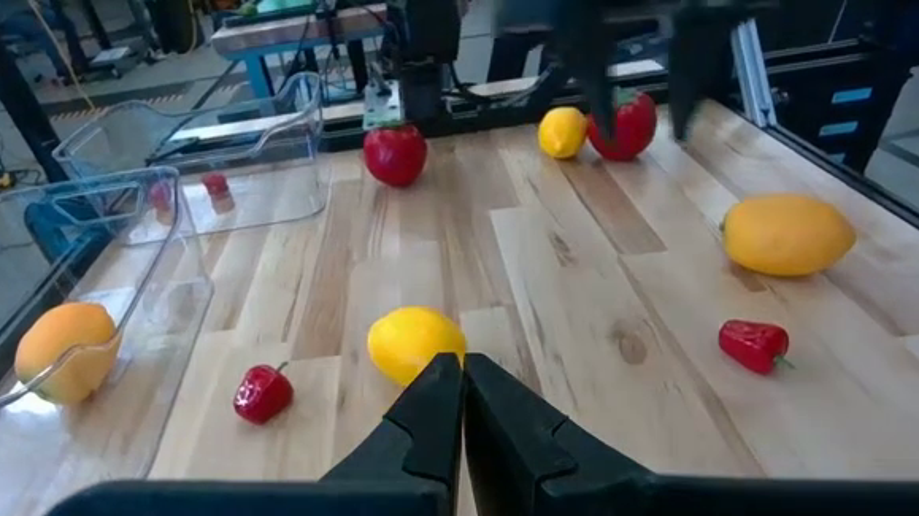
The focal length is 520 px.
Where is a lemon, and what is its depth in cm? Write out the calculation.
Location: (411, 334)
Edges: (371, 360), (456, 324)
Size in the image = sqrt((456 - 371)^2 + (360 - 324)^2) = 92 px
Actual size: about 5.8 cm
Distance = focal length * actual size / size in the image = 520 * 5.8 / 92 = 32.8 cm
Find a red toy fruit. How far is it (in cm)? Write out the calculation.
Location: (264, 396)
Edges: (234, 403), (289, 386)
Size in the image = sqrt((289 - 234)^2 + (403 - 386)^2) = 58 px
Actual size: about 3.4 cm
Distance = focal length * actual size / size in the image = 520 * 3.4 / 58 = 30.5 cm
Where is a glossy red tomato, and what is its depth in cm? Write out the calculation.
Location: (394, 143)
Edges: (364, 155), (426, 155)
Size in the image = 426 - 364 = 62 px
Actual size: about 6.5 cm
Distance = focal length * actual size / size in the image = 520 * 6.5 / 62 = 54.5 cm
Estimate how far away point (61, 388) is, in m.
0.342
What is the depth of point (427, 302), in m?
0.399
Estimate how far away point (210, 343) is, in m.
0.394
